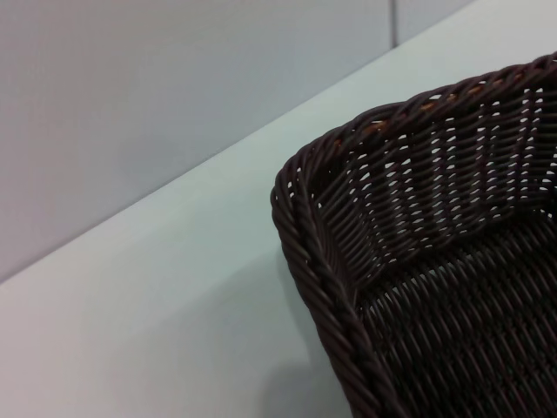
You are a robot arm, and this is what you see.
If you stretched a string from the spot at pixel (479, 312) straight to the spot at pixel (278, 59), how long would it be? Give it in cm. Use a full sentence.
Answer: A string stretched from the spot at pixel (479, 312) to the spot at pixel (278, 59) would measure 25.7 cm.
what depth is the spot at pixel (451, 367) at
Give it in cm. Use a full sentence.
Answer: The spot at pixel (451, 367) sits 35.2 cm from the camera.
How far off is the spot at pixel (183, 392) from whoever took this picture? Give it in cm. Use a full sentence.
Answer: From the lens, the spot at pixel (183, 392) is about 37.2 cm away.
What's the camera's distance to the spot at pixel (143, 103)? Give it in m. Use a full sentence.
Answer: Looking through the camera, the spot at pixel (143, 103) is about 0.408 m away.
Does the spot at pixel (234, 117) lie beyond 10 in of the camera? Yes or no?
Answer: Yes.
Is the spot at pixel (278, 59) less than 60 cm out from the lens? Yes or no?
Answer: Yes.
